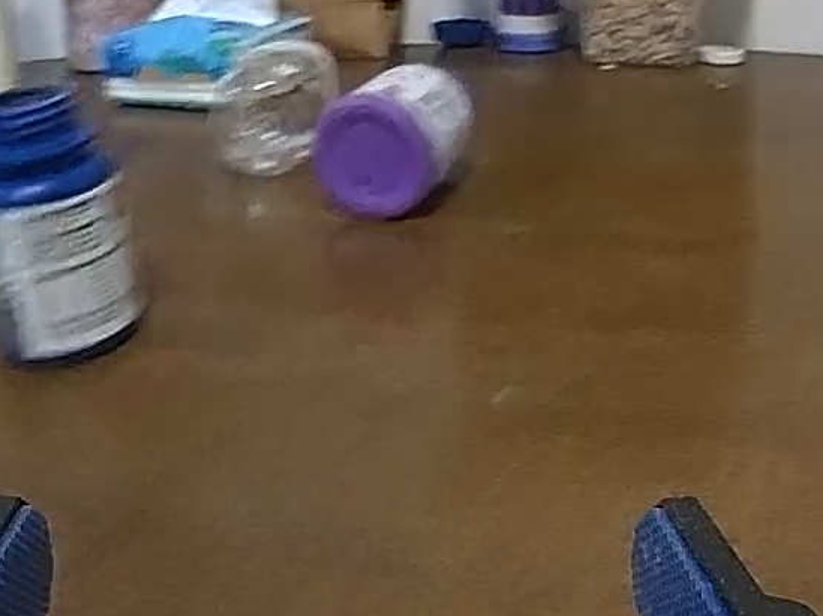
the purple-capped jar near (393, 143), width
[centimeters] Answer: About 6.5 centimeters across.
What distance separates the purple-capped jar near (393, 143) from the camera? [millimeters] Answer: That's 436 millimeters.
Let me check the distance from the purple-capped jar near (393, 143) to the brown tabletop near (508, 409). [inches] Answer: Looks like 6.9 inches.
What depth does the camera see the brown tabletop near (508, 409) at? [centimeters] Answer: I'd estimate 29.9 centimeters.
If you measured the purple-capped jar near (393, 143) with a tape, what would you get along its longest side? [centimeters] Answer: around 9.1 centimeters
